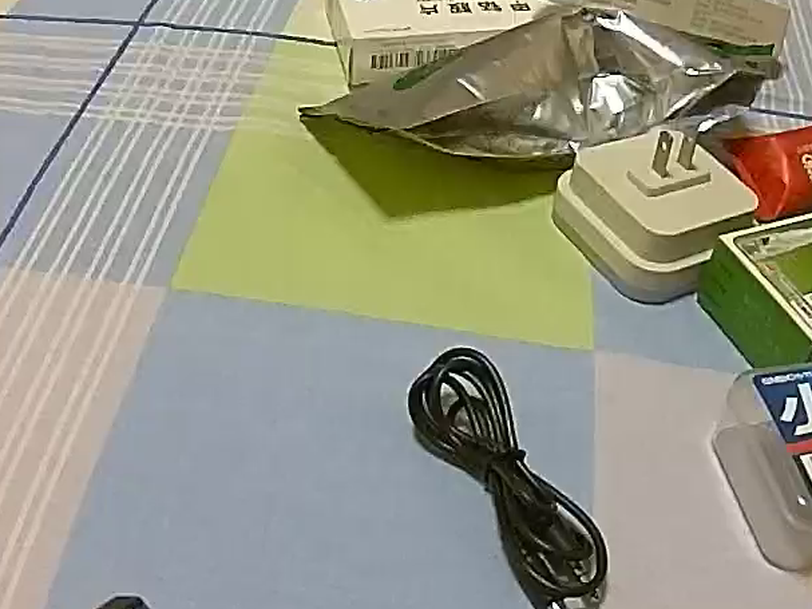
Query: Would the NumPy slice img[:, img.shape[1] // 2:] include the red sachet at pixel 799,171?
1: yes
2: no
Result: 1
Query: With the origin at the white plug adapter and x increasing to the left in the image, is the red sachet at pixel 799,171's x coordinate negative or positive?
1: negative
2: positive
Result: 1
Query: If you kept only the pixel columns with index below width / 2, would the white plug adapter still be visible?
1: no
2: yes
Result: 1
